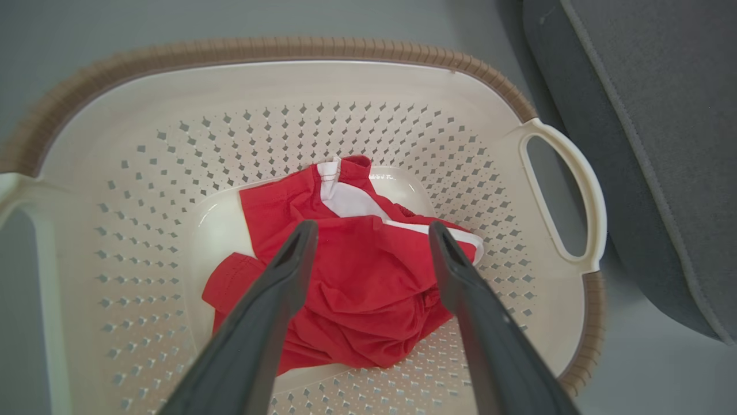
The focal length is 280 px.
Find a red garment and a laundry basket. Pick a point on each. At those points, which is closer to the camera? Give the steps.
Red garment: at (372, 310), depth ≈ 22.2 cm
Laundry basket: at (185, 121), depth ≈ 18.0 cm
Compare the depths: 18.0 < 22.2
Closer: laundry basket
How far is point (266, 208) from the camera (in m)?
0.264
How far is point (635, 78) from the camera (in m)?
0.281
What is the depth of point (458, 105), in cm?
22.9
